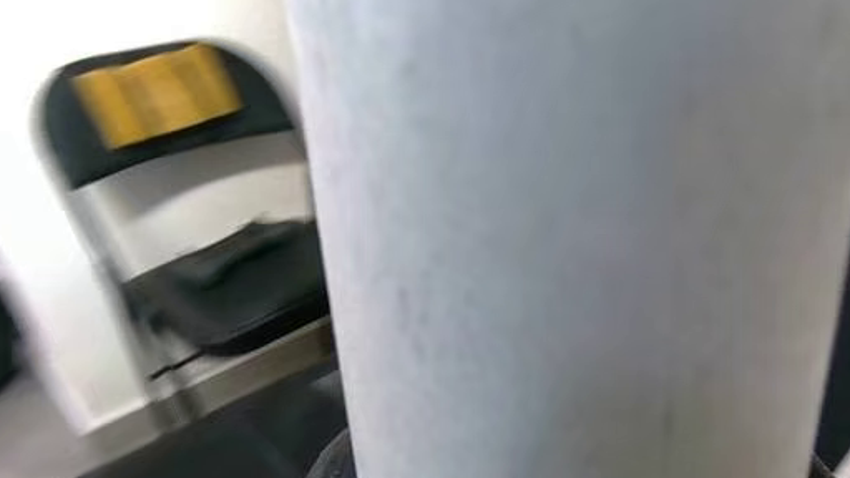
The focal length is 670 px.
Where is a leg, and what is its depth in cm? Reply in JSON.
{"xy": [590, 312], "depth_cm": 5.3}
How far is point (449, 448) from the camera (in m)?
0.054
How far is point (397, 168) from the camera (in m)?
0.051
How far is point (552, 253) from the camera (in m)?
0.051
